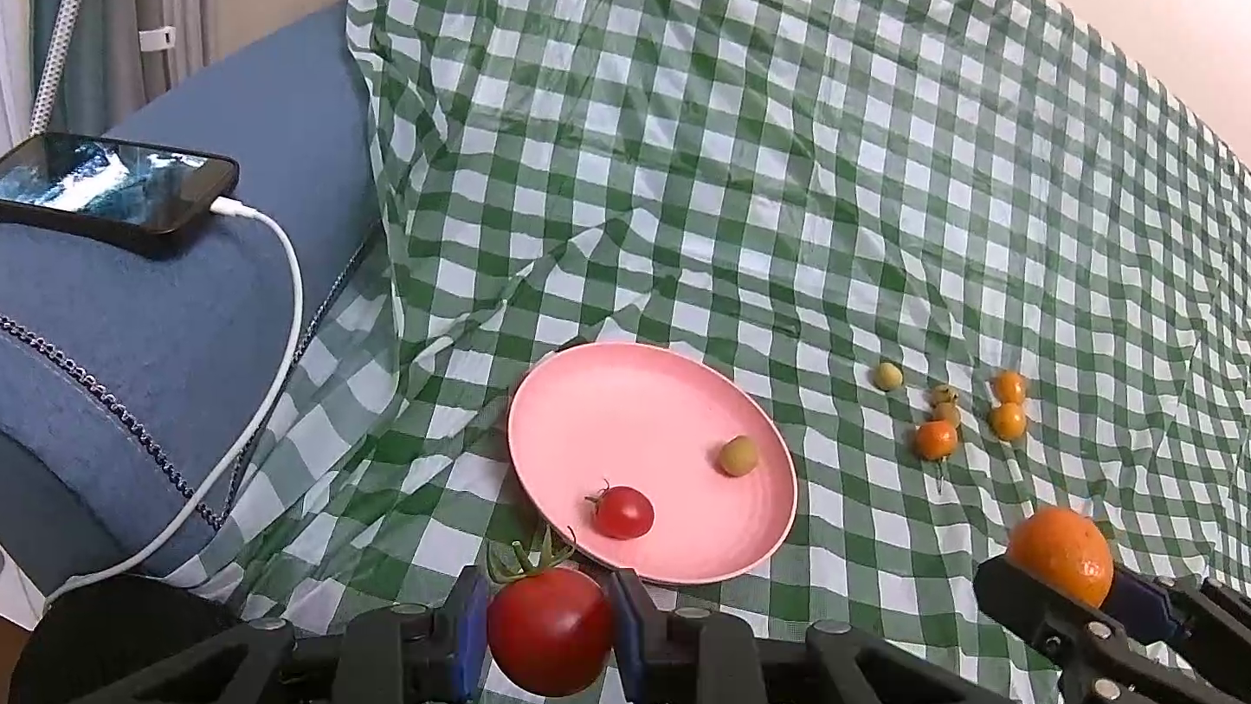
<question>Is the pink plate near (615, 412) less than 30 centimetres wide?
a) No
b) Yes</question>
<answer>b) Yes</answer>
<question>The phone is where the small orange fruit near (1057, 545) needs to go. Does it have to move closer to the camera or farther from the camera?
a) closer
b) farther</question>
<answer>b) farther</answer>
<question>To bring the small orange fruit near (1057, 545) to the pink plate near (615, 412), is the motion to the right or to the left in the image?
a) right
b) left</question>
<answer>b) left</answer>
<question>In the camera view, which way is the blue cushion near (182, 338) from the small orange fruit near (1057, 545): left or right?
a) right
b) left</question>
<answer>b) left</answer>
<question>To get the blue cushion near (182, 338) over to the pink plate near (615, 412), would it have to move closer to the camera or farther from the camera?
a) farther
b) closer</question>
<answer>a) farther</answer>
